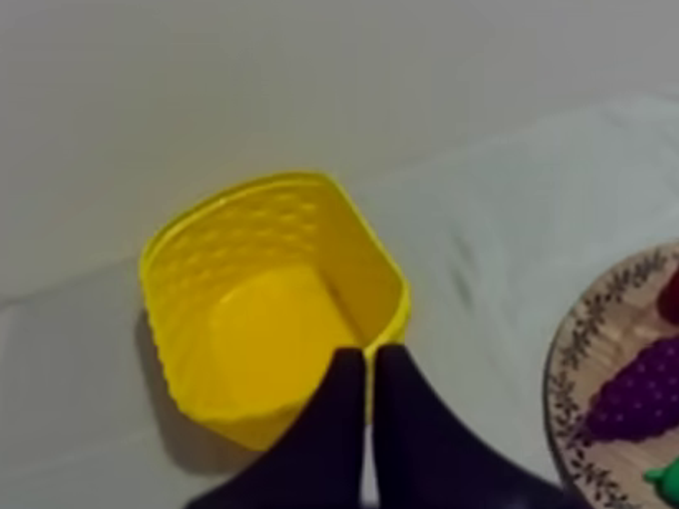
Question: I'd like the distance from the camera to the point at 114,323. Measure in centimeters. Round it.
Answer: Approximately 65 cm.

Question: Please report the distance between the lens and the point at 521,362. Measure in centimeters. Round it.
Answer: 53 cm.

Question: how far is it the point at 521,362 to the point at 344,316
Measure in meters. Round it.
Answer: Somewhere around 0.17 m.

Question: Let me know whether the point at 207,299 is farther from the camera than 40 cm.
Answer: Yes

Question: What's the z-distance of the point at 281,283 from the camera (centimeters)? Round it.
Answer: About 64 cm.

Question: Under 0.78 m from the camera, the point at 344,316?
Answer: Yes

